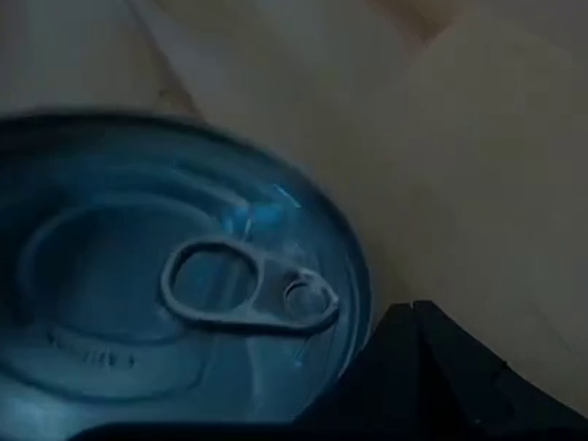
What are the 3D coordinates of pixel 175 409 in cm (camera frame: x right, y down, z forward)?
(-3.2, 5.3, 13.6)

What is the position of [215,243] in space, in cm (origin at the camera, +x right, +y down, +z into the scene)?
(-2.5, 0.7, 15.8)

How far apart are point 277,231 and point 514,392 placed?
102 millimetres

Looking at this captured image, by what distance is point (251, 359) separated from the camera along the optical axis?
0.453 feet

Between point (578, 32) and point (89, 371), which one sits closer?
point (578, 32)

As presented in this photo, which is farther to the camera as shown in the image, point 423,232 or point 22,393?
point 22,393

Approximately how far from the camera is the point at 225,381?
0.452 feet

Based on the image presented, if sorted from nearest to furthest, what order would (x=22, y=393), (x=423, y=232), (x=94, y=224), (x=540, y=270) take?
(x=540, y=270) < (x=423, y=232) < (x=22, y=393) < (x=94, y=224)

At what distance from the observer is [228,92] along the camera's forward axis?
0.198 meters

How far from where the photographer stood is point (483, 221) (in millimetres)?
111

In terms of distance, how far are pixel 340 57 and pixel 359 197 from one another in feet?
0.199

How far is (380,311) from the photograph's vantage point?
0.118 meters

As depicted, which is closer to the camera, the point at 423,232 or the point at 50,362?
the point at 423,232

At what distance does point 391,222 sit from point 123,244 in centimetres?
9.1

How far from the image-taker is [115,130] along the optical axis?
0.549 ft

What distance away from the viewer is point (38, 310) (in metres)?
0.155

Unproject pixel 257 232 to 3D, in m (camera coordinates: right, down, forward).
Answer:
(-0.011, 0.004, 0.156)

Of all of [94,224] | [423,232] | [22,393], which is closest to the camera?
[423,232]

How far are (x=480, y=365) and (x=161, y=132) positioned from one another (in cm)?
13.3

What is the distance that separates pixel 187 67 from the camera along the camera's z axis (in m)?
0.218

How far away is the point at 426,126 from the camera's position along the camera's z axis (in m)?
0.132

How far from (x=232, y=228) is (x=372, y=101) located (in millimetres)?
61

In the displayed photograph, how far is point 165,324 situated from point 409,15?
0.127m
